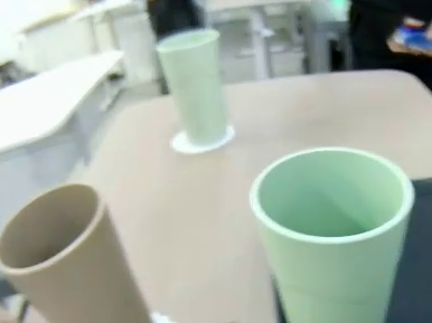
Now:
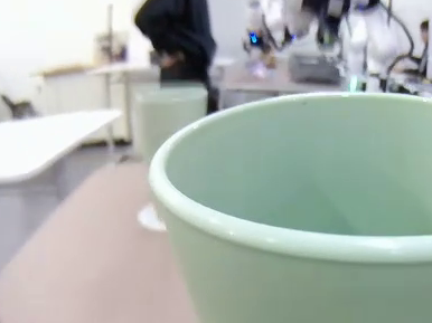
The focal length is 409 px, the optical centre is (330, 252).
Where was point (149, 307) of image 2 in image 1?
[205, 214]
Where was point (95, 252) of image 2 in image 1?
[145, 180]
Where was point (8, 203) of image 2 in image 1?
[32, 160]
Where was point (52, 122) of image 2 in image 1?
[55, 76]
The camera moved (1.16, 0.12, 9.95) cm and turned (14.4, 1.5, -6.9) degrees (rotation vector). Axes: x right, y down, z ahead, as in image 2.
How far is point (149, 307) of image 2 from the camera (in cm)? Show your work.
In image 1: (205, 214)
Lens distortion: too large to triangulate
Depth ≈ 35.4 cm
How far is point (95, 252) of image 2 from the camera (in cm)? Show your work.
In image 1: (145, 180)
Lens distortion: too large to triangulate
Depth ≈ 42.4 cm
